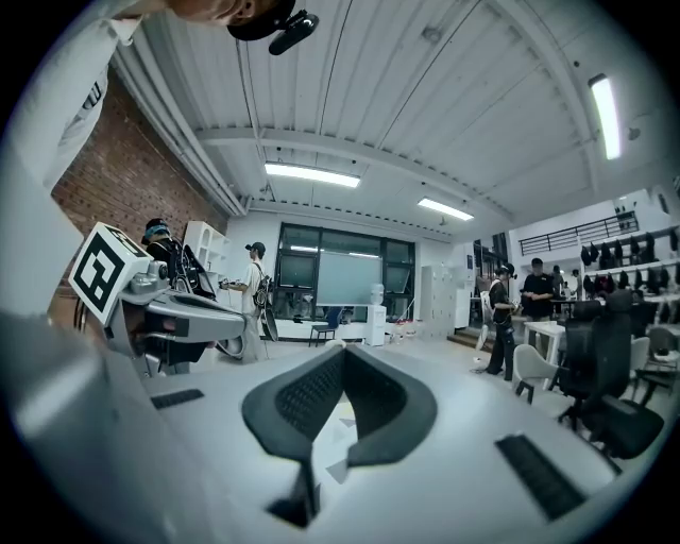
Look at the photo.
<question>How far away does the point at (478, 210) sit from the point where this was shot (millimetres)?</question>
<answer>Approximately 2604 millimetres.</answer>
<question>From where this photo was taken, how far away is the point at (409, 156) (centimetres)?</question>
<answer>175.5 centimetres or so.</answer>
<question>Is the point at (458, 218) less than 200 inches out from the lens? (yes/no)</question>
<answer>Yes.</answer>
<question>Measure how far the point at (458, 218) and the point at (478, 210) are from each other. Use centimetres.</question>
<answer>My estimate is 59.0 centimetres.</answer>
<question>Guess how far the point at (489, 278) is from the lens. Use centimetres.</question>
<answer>415.7 centimetres, roughly.</answer>
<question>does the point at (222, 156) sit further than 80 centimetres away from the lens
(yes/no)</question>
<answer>Yes.</answer>
